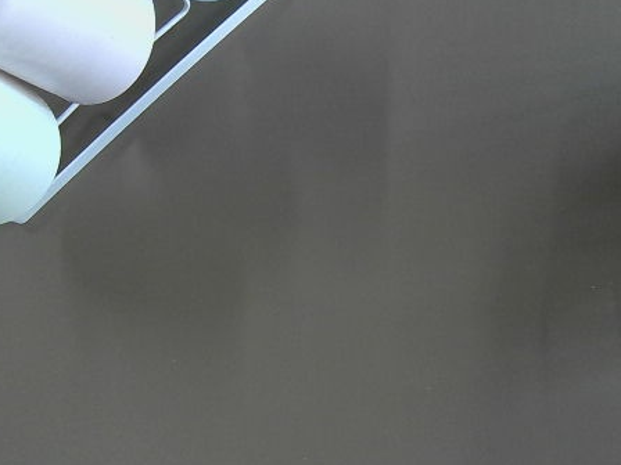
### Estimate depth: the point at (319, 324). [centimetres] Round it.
39 cm

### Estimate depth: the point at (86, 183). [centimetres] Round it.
41 cm

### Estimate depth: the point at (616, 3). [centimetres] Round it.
41 cm

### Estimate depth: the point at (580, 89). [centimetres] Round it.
41 cm

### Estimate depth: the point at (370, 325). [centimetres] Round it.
39 cm

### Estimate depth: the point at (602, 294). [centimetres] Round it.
39 cm

